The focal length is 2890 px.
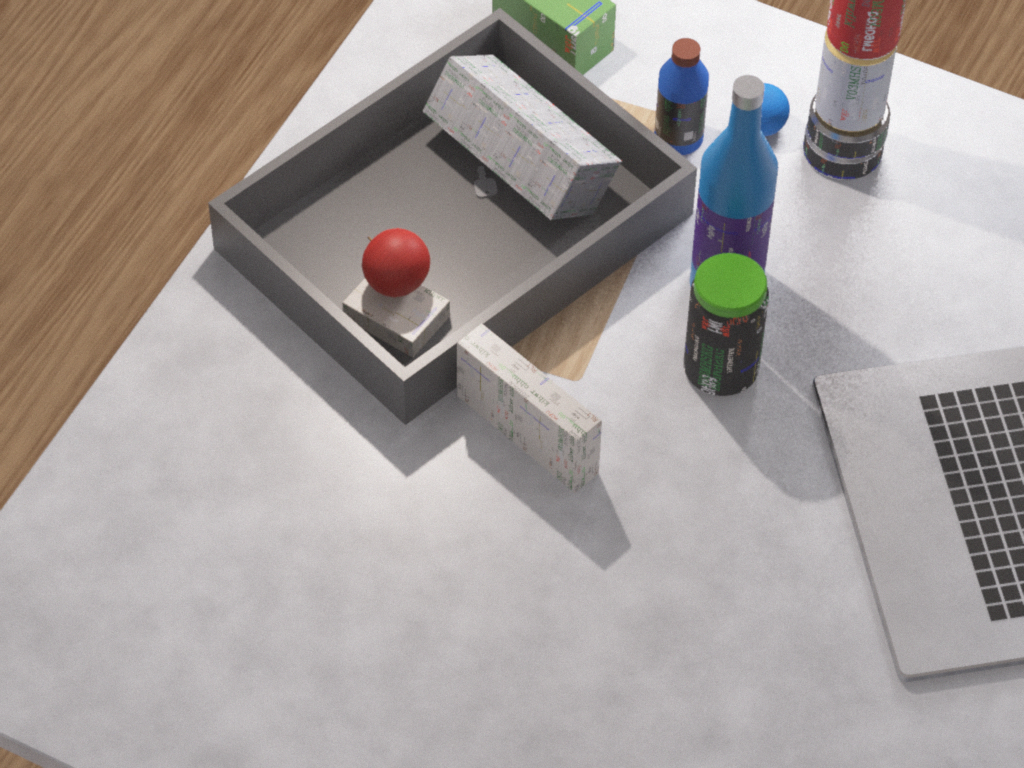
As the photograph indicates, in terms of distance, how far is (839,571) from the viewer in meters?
2.759

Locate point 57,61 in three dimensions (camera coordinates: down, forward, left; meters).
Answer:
(-0.453, 4.051, 0.638)

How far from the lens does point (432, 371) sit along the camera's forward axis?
2.822m

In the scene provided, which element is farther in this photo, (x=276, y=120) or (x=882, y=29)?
(x=276, y=120)

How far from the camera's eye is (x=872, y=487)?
9.190 feet

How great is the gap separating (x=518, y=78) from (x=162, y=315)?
45.4 cm

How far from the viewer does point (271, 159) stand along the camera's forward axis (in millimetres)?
3052

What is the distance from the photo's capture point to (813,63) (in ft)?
10.297

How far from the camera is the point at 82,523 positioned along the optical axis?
9.130 ft

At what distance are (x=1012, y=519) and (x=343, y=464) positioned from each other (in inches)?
25.63

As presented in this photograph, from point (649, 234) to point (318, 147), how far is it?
0.353m

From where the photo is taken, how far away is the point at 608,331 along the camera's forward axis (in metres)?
2.923

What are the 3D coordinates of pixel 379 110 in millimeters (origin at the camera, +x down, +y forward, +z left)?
(-286, 3018, 139)

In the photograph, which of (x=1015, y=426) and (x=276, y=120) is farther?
(x=276, y=120)

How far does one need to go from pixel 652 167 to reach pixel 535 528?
44.1cm

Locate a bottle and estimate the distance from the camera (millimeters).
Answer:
[682,97], 2985 millimeters

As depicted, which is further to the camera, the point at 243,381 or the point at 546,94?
the point at 546,94

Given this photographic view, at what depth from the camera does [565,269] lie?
2887 millimetres
